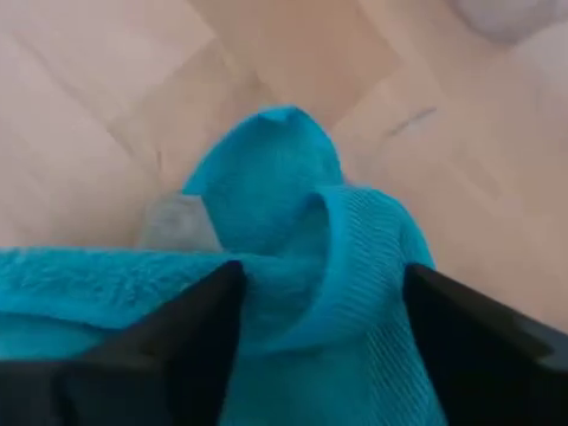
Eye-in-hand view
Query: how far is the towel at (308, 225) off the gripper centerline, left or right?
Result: 7 millimeters left
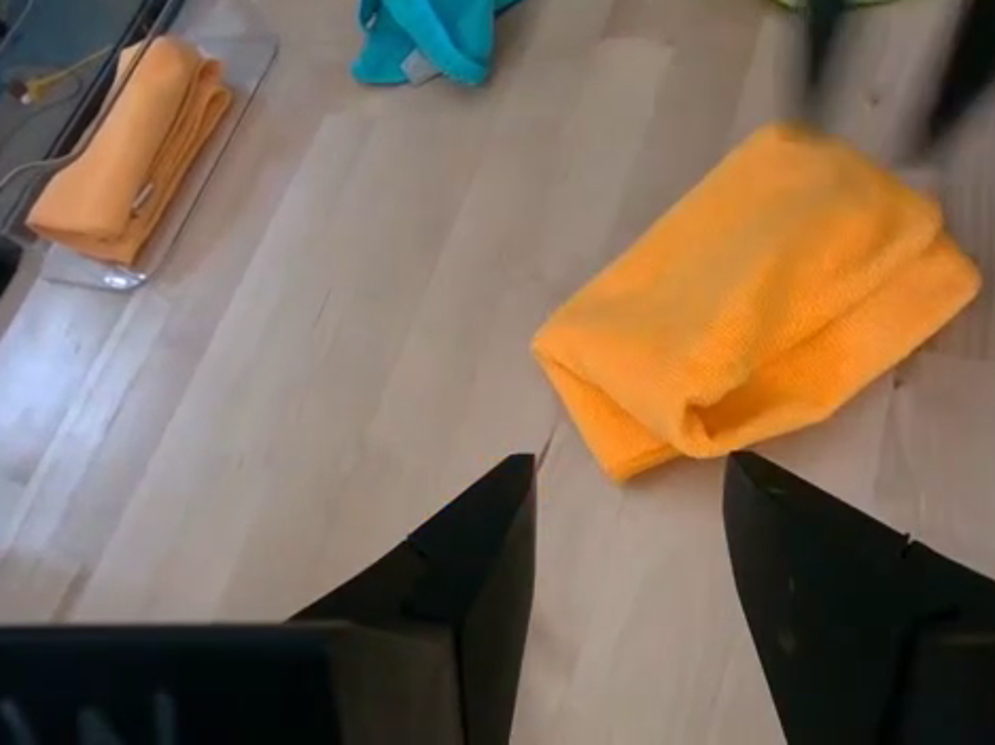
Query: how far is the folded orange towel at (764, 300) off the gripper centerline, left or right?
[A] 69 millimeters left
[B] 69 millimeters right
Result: B
